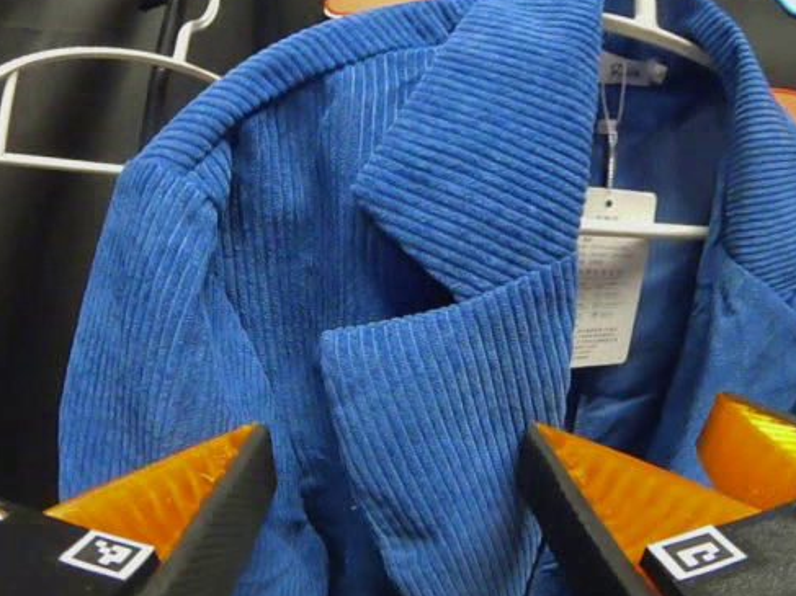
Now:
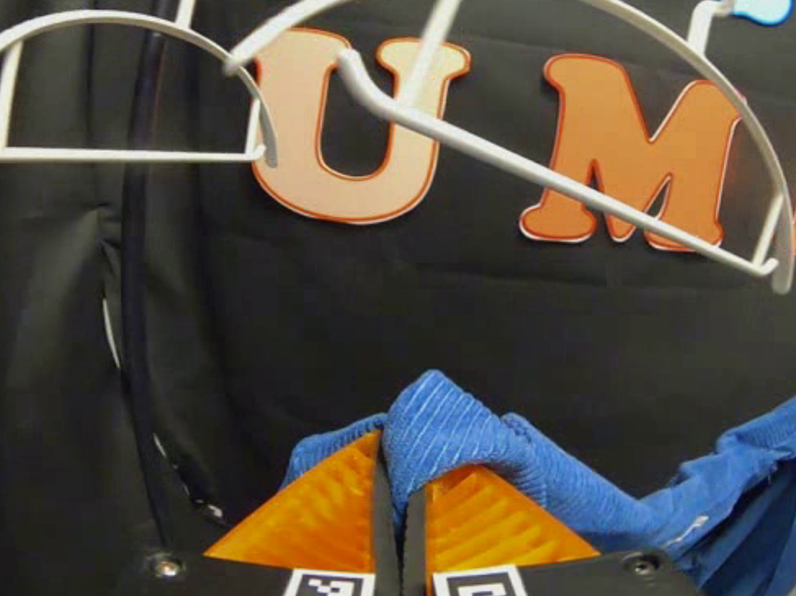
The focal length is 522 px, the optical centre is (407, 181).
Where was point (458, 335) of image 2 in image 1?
hidden
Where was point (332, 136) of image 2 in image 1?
hidden
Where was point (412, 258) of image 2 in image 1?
hidden
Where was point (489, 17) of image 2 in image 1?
hidden
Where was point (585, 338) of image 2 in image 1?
hidden
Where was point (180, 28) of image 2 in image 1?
[173, 61]
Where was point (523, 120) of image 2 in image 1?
hidden
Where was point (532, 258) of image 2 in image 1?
hidden
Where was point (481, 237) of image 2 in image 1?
hidden
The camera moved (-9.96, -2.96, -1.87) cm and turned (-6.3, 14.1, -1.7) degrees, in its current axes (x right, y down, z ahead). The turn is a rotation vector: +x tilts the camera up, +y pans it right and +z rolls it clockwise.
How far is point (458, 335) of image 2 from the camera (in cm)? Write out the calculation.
In image 1: hidden, so can't triangulate
Depth by eye ≈ 77.5 cm
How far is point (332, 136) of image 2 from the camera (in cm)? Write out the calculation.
In image 1: hidden, so can't triangulate
Depth by eye ≈ 74.8 cm
